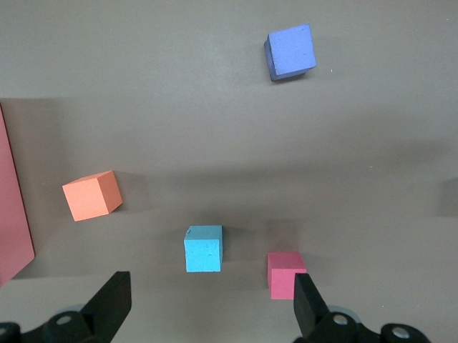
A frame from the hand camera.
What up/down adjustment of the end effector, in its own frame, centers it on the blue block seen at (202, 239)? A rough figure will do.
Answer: Down by 7 centimeters.
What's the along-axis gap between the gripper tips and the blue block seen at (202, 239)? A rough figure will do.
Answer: 28 centimeters.
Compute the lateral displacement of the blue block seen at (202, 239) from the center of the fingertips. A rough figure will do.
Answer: Left by 4 centimeters.
